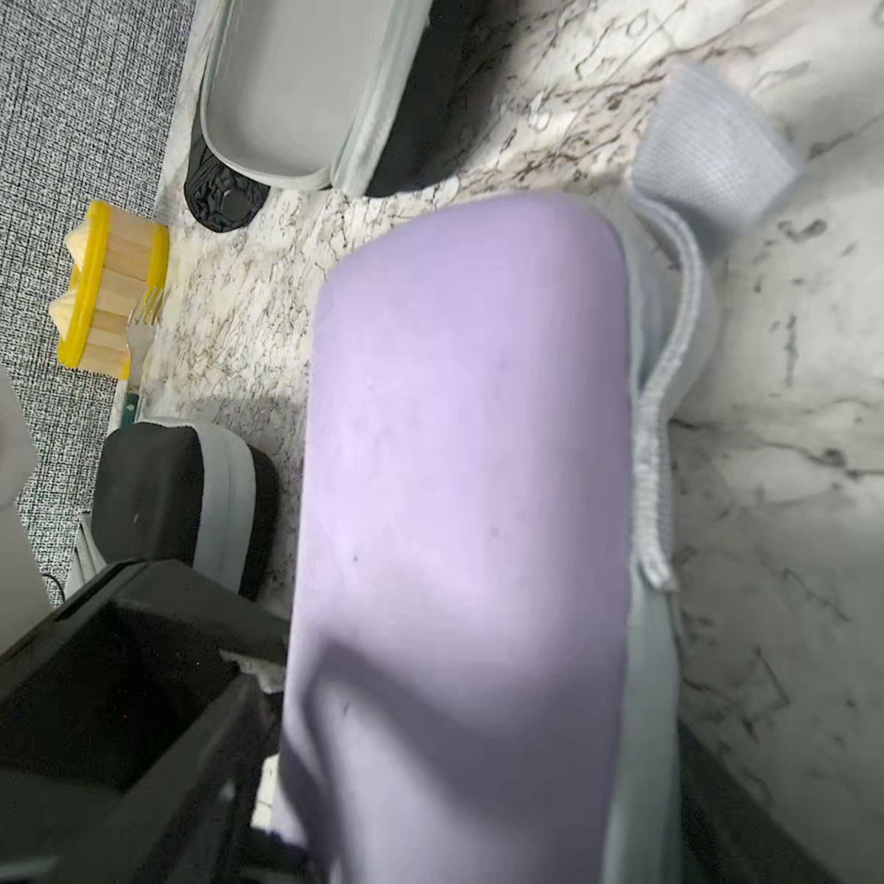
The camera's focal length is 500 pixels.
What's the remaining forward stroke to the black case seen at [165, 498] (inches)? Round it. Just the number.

5

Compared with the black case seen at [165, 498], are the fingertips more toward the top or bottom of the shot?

bottom

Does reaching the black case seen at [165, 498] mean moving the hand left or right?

left

